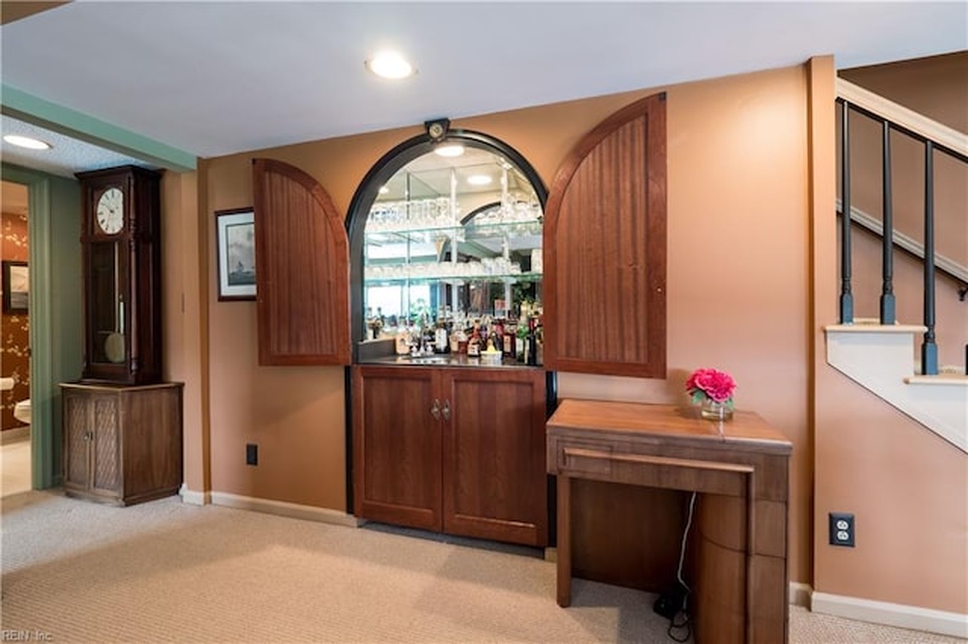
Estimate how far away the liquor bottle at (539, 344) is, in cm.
241.0
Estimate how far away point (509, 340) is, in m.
2.671
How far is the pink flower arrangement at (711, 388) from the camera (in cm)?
169.7
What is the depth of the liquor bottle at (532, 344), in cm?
242.6
